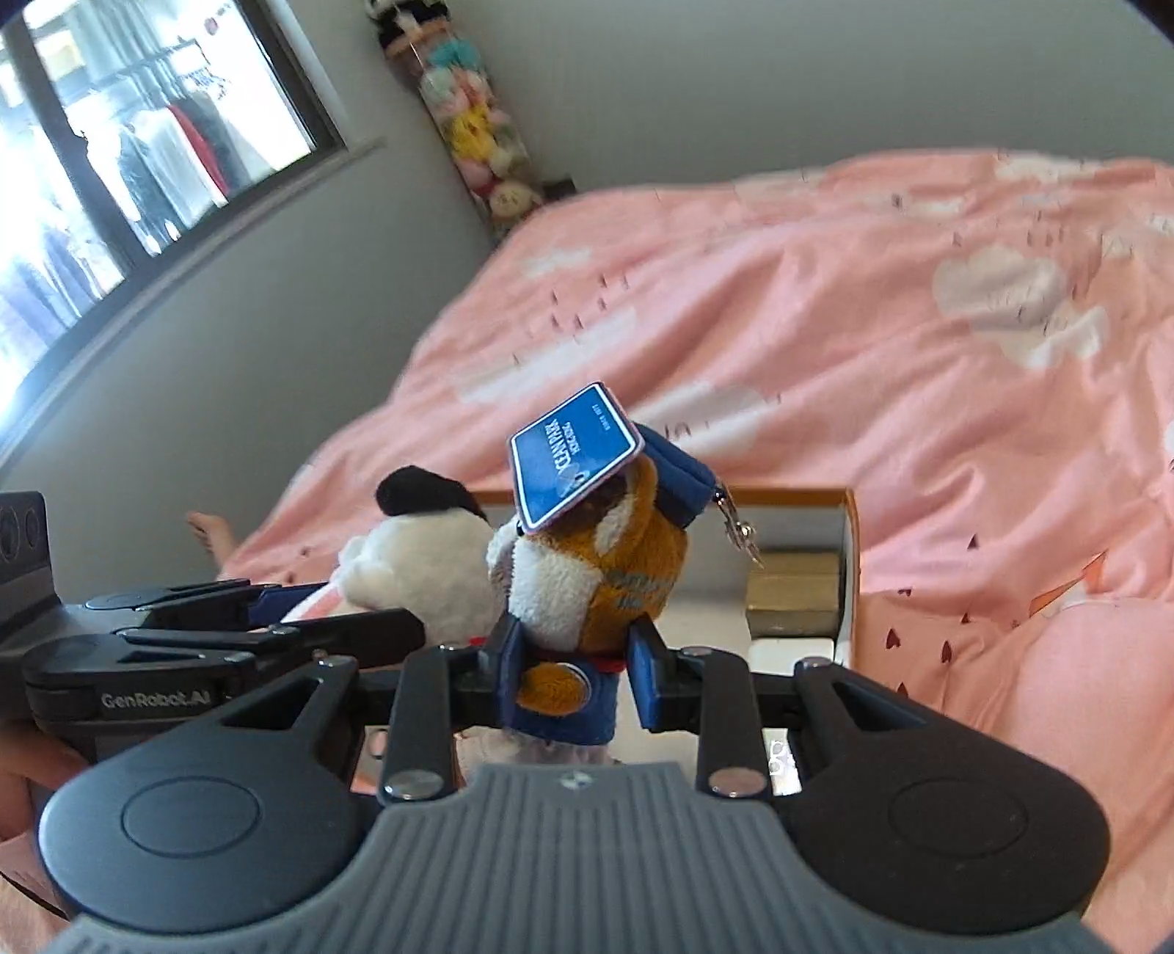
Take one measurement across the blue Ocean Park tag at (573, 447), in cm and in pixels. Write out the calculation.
Physical span ≈ 3.2 cm
Edge pixels: (515, 492), (622, 411)
Span in pixels = √((622 − 515)² + (492 − 411)²) = 134 px
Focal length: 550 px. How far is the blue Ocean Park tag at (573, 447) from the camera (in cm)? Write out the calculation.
Distance from the camera = focal length × physical span / span in pixels = 550 × 3.2 / 134 = 13.1 cm
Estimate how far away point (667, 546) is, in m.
0.131
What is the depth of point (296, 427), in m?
1.453
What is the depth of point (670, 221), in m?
0.778
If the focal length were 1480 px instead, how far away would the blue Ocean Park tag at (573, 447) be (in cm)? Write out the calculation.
Distance from the camera = focal length × physical span / span in pixels = 1480 × 3.2 / 134 = 35.3 cm
